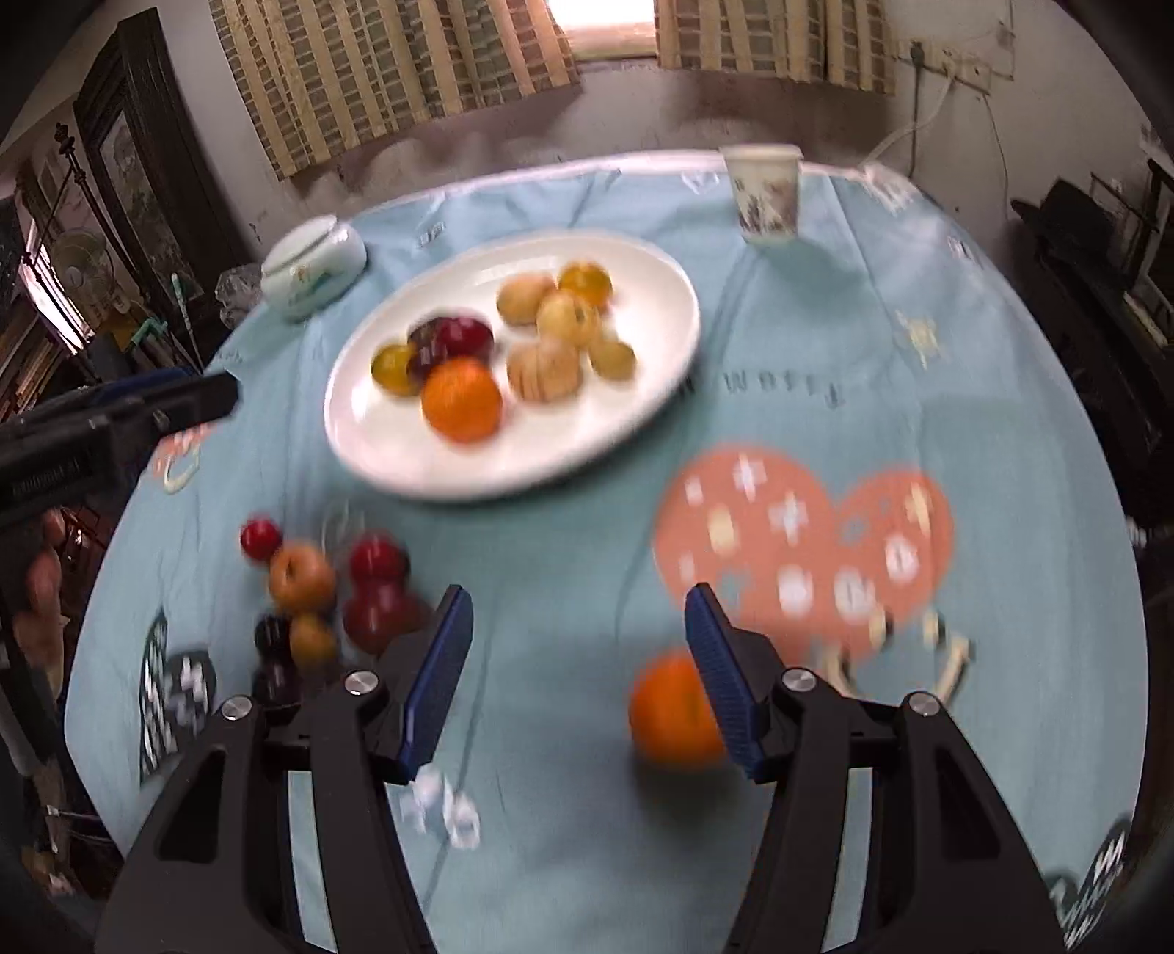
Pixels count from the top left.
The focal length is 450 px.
**When swapping the orange seen at (458, 398) and the paper cup, which object travels toward the left of the frame: the paper cup or the orange seen at (458, 398)?
[a] the paper cup [b] the orange**
a

**If I exchange the positions of the orange seen at (458, 398) and the paper cup, which way does the orange seen at (458, 398) travel in this photo, right or left?
[a] left [b] right**
b

